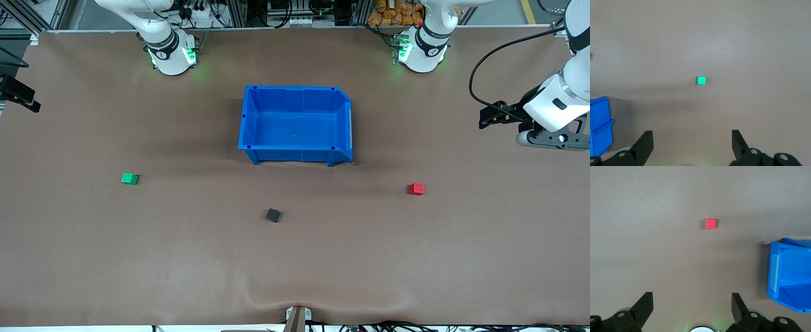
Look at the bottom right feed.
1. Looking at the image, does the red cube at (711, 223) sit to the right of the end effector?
yes
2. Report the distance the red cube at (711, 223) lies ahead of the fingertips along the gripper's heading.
approx. 34.2 cm
